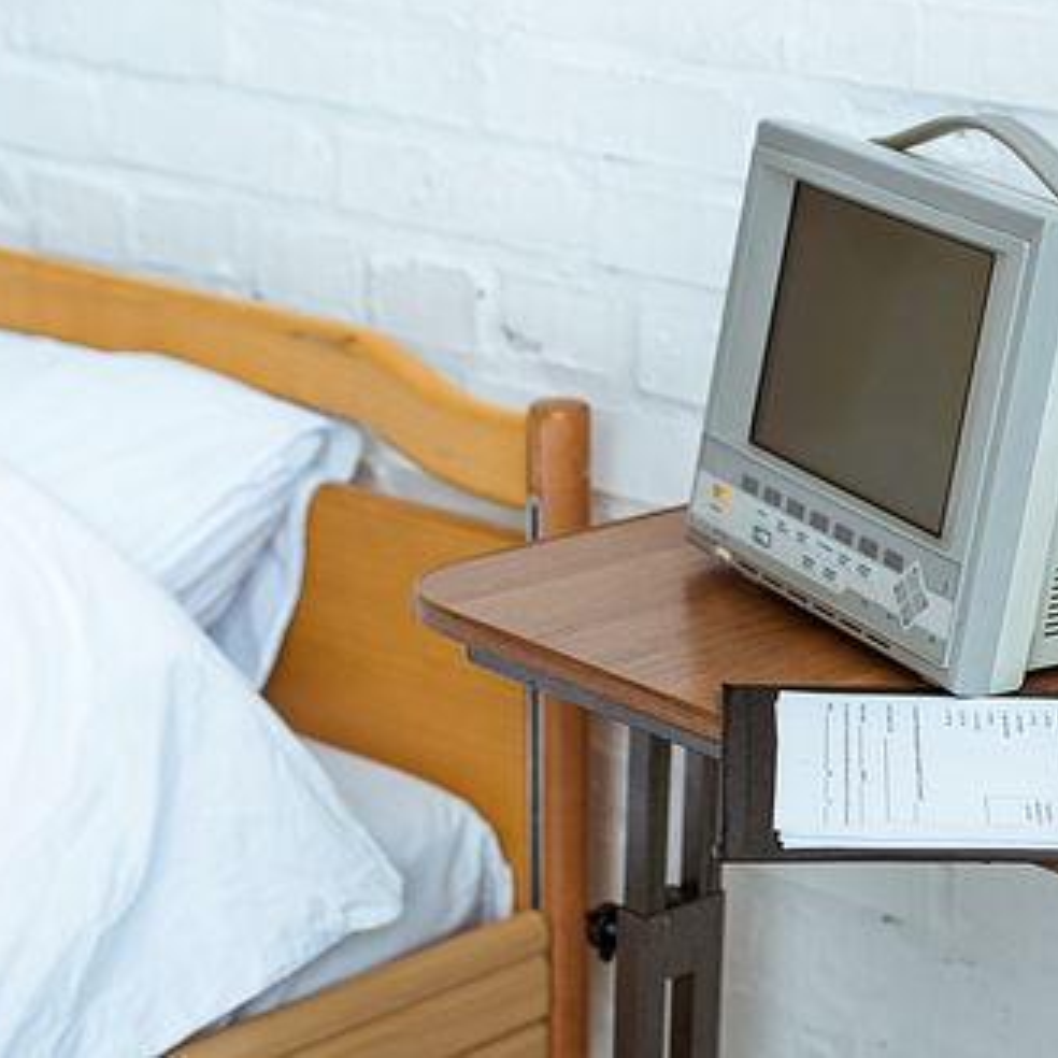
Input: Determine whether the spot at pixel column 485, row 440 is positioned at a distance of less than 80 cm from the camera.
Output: Nope
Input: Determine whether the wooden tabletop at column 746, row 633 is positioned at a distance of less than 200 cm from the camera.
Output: Yep
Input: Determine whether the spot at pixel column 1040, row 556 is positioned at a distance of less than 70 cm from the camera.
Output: Nope
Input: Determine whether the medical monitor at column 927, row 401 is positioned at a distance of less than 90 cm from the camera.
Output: Nope
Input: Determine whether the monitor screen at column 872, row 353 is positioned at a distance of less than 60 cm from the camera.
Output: Nope
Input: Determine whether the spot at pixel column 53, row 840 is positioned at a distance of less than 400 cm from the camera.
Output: Yep
